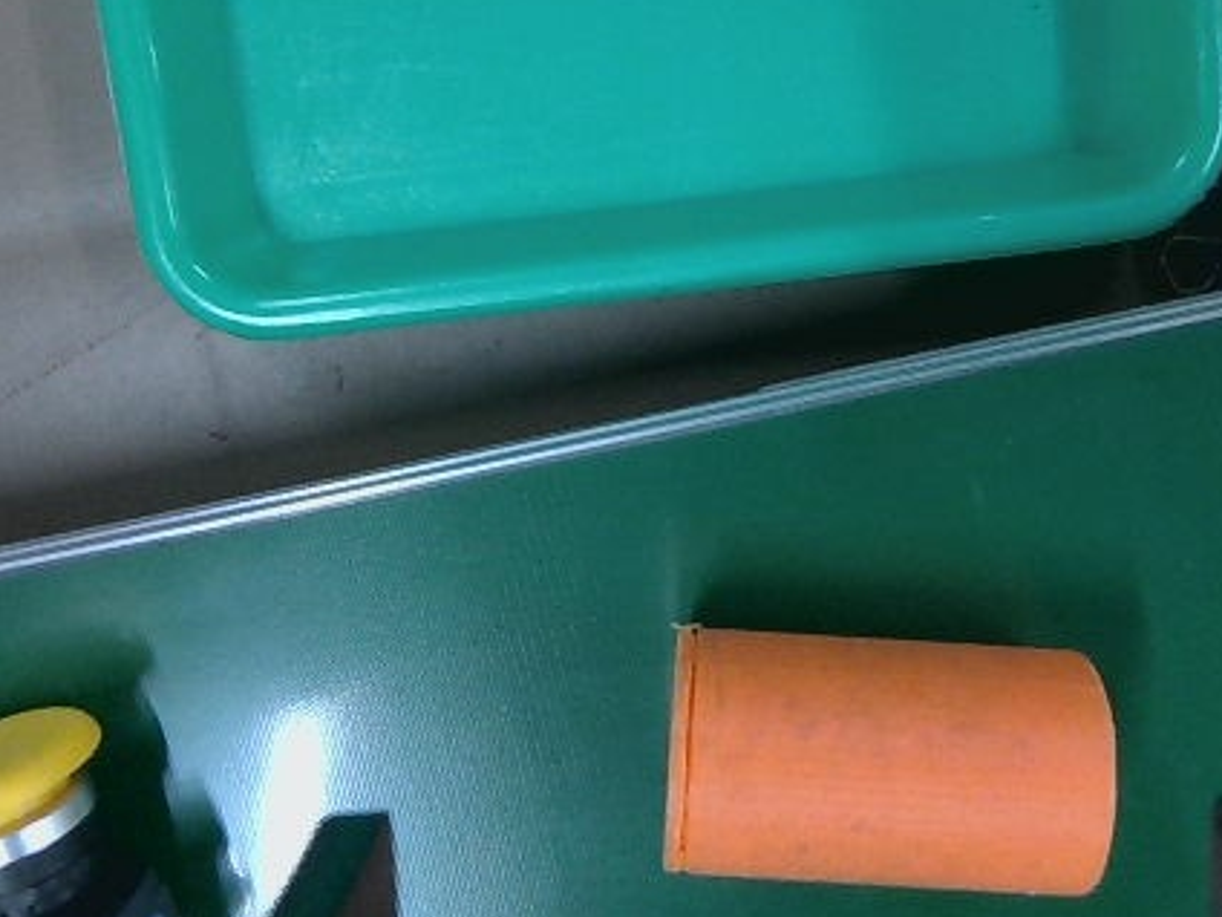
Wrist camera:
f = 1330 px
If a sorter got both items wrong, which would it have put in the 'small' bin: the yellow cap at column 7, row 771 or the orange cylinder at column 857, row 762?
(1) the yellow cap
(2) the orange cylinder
2
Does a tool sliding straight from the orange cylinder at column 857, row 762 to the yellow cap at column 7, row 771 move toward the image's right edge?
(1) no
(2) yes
1
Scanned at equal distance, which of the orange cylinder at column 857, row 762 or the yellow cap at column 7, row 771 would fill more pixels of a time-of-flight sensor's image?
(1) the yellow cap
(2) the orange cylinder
2
